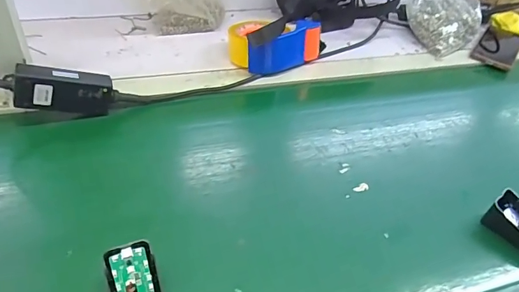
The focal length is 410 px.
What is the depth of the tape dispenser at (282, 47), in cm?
70.6
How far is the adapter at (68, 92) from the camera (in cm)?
53.6
